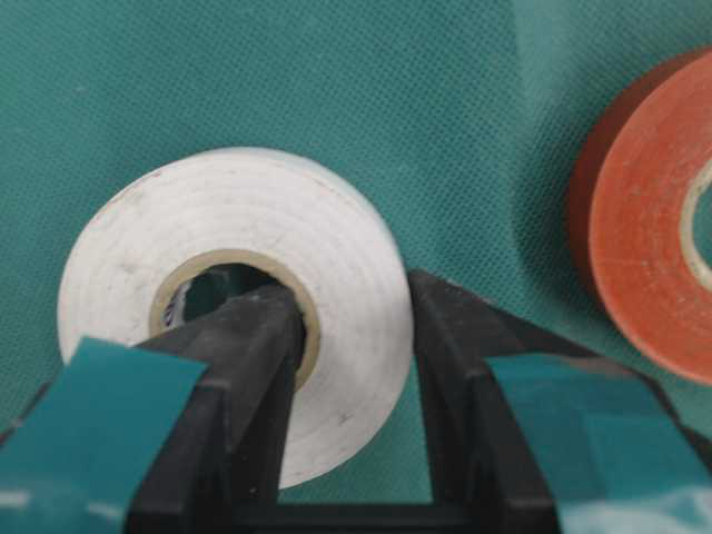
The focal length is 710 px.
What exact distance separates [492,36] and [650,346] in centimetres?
8.2

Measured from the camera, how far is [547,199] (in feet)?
0.547

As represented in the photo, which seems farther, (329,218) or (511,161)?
(511,161)

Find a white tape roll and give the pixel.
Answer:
[221, 221]

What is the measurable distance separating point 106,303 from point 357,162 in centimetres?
6.4

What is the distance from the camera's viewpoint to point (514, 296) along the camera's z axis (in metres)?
0.146

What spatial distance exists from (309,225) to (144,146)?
2.14 inches

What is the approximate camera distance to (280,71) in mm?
162

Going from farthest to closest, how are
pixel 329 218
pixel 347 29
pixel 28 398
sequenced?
pixel 347 29 > pixel 329 218 > pixel 28 398

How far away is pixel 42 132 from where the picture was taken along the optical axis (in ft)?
0.548

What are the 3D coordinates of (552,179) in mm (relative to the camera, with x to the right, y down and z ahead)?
(49, -19, 166)

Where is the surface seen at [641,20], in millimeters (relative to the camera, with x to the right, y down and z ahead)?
(66, -54, 157)

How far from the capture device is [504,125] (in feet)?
0.535

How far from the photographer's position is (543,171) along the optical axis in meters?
0.166

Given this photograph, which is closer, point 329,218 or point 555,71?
point 329,218

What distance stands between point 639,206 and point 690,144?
1.6cm

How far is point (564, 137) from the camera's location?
164 mm

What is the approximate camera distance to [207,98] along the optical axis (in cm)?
16.4
